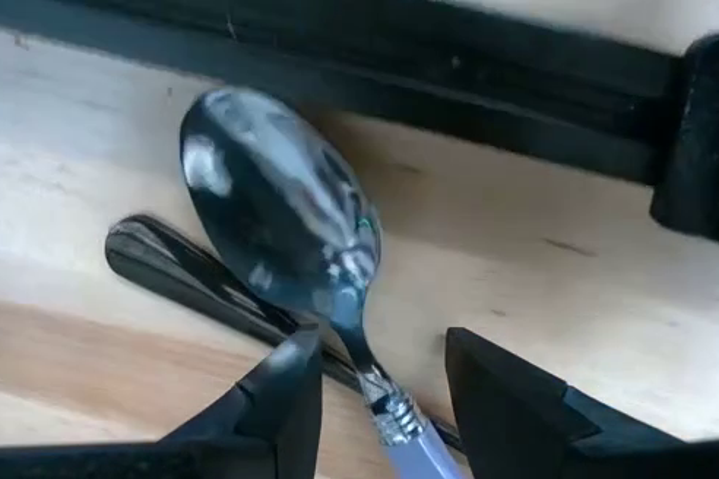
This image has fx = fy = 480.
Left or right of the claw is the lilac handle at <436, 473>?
Looks like right.
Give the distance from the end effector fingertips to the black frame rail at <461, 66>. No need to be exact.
I'd put it at 6 cm.
